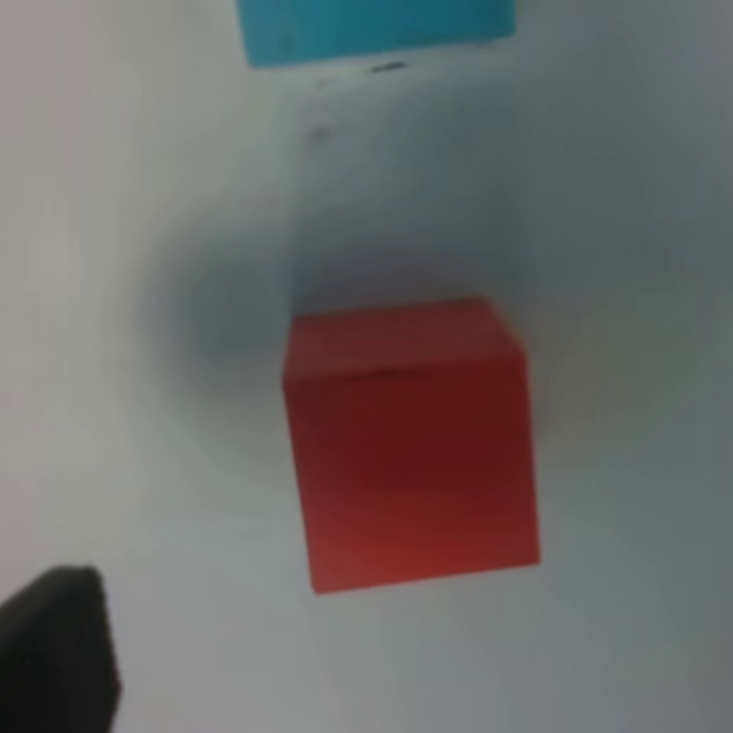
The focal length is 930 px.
Input: Along the approach direction, how far is the red cube at pixel (411, 443) past the fingertips, in cm?
Output: 3.8 centimeters
Input: In the wrist-mounted camera's picture, how far above or below the tool's aim does the red cube at pixel (411, 443) appear, in cm?
Output: up: 0.3 centimeters
Input: how far left or right do the fingers have to go to be in line with the red cube at pixel (411, 443)
(in cm)
Output: left: 0.3 centimeters
